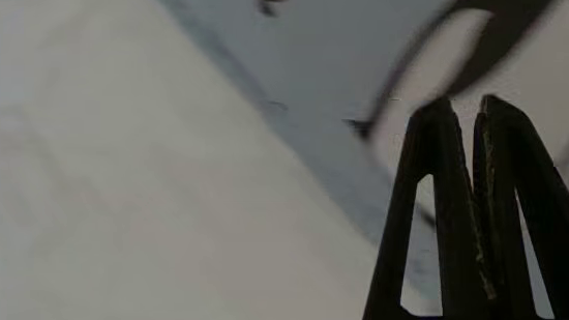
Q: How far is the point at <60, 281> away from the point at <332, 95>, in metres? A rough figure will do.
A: ~0.30 metres
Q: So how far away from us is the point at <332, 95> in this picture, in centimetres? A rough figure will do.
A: ~26 centimetres
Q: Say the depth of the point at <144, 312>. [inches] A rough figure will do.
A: ~18 inches
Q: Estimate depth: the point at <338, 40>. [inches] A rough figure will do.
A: ~10 inches
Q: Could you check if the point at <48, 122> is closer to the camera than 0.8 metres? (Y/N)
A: Y
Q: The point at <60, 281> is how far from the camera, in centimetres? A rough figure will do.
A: ~49 centimetres
